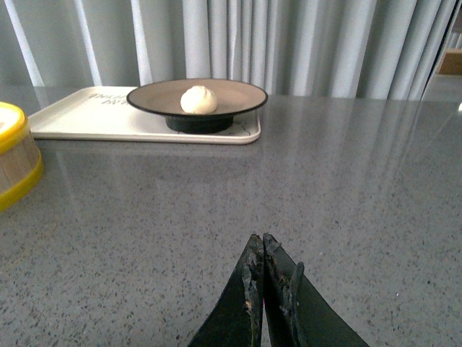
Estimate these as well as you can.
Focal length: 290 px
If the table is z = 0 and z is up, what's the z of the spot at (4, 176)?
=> Its height is 1.2 inches.
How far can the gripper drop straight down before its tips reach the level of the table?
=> I'd estimate 4.1 inches.
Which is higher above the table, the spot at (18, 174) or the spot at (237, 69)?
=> It's the spot at (237, 69).
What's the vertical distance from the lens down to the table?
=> It's 6.8 inches up.
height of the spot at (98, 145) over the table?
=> Its height is 0.0 inches.
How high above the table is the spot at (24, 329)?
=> It's 0.0 inches up.
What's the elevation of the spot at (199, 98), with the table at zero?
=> It's 2.1 inches up.
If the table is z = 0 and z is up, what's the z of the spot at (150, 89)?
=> It's 1.9 inches up.
